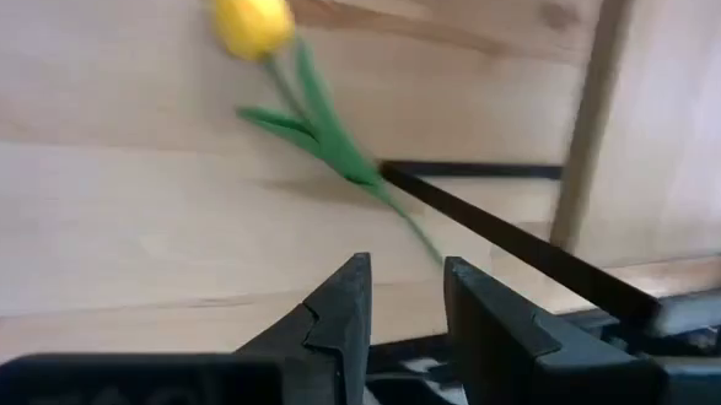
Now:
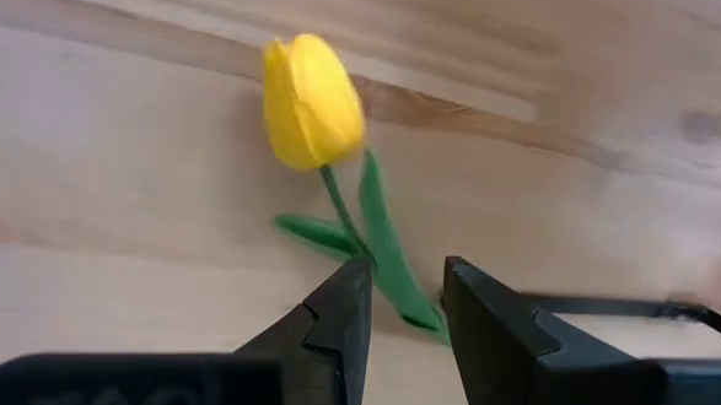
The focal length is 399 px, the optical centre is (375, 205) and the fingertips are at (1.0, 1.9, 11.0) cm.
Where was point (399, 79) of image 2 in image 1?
out of view
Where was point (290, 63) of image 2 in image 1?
out of view
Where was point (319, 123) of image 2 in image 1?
[257, 11]
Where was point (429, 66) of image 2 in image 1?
out of view
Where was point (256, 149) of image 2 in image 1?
[213, 51]
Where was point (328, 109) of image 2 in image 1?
[261, 1]
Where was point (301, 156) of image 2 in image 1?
[246, 44]
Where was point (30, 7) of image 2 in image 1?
out of view
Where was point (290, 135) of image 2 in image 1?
[235, 23]
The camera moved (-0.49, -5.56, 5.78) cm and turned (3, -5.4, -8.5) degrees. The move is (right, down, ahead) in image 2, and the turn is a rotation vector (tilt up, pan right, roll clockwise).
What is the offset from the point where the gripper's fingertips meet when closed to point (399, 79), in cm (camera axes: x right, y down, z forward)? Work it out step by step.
Same point in image 1: out of view, so can't triangulate
Estimated depth ≈ 16.5 cm
Right of the camera = (x - centre x) × depth / focal length = (399 - 375) × 16.5 / 399 = 1.0 cm
Down from the camera = (y - centre y) × depth / focal length = (79 - 205) × 16.5 / 399 = -5.2 cm
Offset = (right, down, depth) - fingertips = (1.0, -5.2, 16.5) - (1.0, 1.9, 11.0) = (0.0, -7.1, 5.5) cm
Would the fingertips close on that exact spot? no
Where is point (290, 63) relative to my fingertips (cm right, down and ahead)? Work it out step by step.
Same point in image 1: out of view, so can't triangulate
Estimated depth ≈ 12.0 cm
Right of the camera = (x - centre x) × depth / focal length = (290 - 375) × 12.0 / 399 = -2.6 cm
Down from the camera = (y - centre y) × depth / focal length = (63 - 205) × 12.0 / 399 = -4.3 cm
Offset = (right, down, depth) - fingertips = (-2.6, -4.3, 12.0) - (1.0, 1.9, 11.0) = (-3.6, -6.2, 1.0) cm
Would the fingertips close on that exact spot? no
